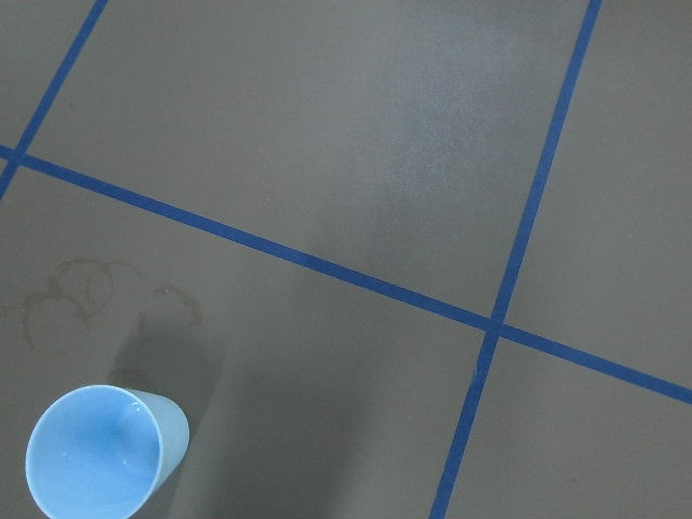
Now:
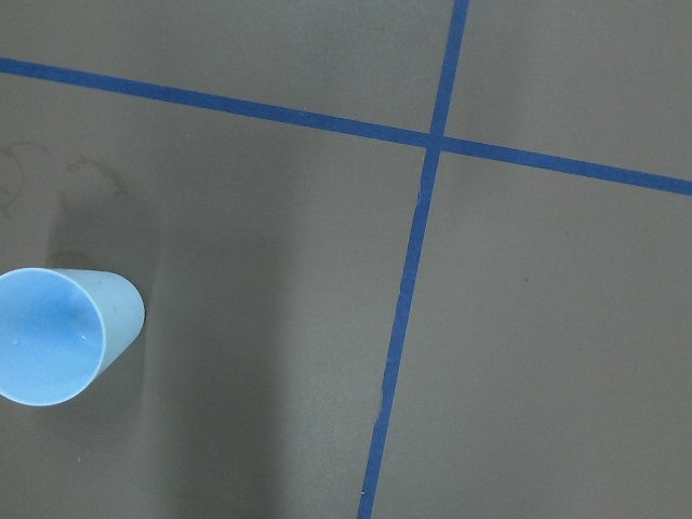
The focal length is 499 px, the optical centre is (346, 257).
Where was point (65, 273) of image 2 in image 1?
[138, 395]
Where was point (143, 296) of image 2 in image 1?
[190, 427]
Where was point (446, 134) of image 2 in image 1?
[505, 322]
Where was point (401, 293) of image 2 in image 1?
[445, 471]
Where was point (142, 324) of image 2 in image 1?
[183, 456]
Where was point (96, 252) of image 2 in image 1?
[158, 375]
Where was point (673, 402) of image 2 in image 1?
out of view
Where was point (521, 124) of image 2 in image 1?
[577, 325]
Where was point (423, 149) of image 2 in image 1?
[483, 332]
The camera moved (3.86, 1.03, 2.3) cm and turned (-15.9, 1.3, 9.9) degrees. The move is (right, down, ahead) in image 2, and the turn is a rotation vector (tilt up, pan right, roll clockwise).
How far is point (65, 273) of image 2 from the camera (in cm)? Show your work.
In image 1: (138, 395)
Lens distortion: small
Corrected for the turn = (138, 395) rotated by (15.9, -1.3, -9.9) degrees = (149, 287)
Parallax in x = 149 - 65 = 84 px
Pixels from centre = 149 - 346 = -197 px
Depth = (focal length * move right - pixels from centre * move ahead) / parallax = (499 * 3.86 - (-197) * 2.3) / 84 = (1926.14 - (-453.1)) / 84 = 2379.24 / 84 = 28.3 cm
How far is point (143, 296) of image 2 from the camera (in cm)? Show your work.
In image 1: (190, 427)
Lens distortion: small
Corrected for the turn = (190, 427) rotated by (15.9, -1.3, -9.9) degrees = (205, 307)
Parallax in x = 205 - 143 = 62 px
Pixels from centre = 205 - 346 = -141 px
Depth = (focal length * move right - pixels from centre * move ahead) / parallax = (499 * 3.86 - (-141) * 2.3) / 62 = (1926.14 - (-324.3)) / 62 = 2250.44 / 62 = 36.3 cm
